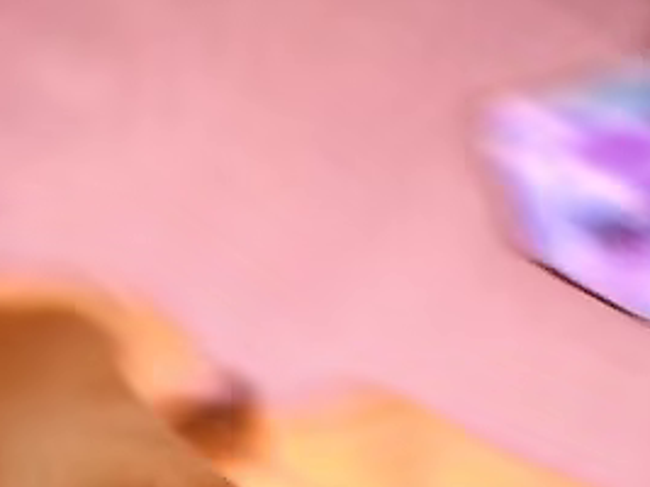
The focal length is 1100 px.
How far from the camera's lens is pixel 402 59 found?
37.8 centimetres

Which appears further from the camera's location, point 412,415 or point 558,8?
point 558,8

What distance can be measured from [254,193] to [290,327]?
1.75 inches

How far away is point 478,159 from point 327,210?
0.055 metres

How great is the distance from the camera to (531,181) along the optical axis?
367mm

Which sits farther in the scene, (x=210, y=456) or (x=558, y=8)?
(x=558, y=8)

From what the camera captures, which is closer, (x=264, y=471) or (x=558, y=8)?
(x=264, y=471)

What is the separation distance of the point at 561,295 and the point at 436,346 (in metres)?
0.045

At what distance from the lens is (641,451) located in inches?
14.08

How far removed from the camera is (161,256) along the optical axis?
33.6 cm

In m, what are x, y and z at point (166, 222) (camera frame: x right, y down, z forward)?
(-0.049, -0.007, 0.340)

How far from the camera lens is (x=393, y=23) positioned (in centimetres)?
38.1

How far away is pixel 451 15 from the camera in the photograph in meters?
0.387

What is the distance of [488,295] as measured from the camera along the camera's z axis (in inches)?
14.17

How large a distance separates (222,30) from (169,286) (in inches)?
3.50

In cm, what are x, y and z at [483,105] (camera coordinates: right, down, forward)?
(5.1, -4.5, 38.0)

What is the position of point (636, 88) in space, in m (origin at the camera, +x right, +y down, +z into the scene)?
(0.103, -0.051, 0.395)

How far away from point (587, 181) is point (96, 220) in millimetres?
155

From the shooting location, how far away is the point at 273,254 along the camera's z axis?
0.346 metres

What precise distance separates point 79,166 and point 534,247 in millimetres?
147

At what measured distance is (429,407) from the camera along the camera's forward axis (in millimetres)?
344
